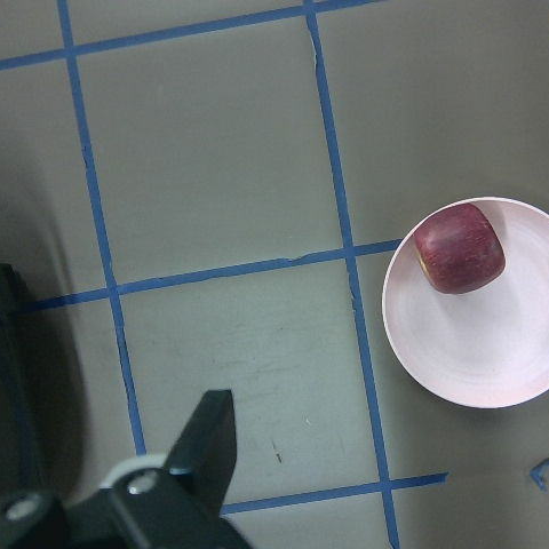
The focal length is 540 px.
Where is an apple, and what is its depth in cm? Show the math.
Location: (456, 243)
Edge pixels: (439, 212), (477, 289)
Size in pixels = √((477 − 439)² + (289 − 212)²) = 86 px
Real size ≈ 7.3 cm
Depth = focal length × real size / size in pixels = 540 × 7.3 / 86 = 45.8 cm
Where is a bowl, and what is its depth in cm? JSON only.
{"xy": [492, 345], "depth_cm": 51.9}
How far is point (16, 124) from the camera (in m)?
0.520
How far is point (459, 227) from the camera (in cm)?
44.5
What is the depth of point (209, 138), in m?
0.518
